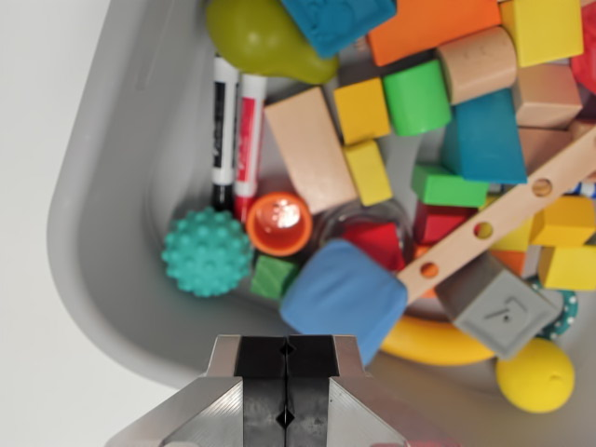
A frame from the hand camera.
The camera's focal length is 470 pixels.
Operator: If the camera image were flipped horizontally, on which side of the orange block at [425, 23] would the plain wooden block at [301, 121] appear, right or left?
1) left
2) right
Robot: 2
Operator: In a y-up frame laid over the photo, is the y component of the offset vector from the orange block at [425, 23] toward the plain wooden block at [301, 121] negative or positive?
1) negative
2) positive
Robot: 1
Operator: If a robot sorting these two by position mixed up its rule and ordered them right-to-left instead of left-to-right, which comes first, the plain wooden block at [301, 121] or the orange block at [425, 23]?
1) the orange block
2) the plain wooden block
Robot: 1
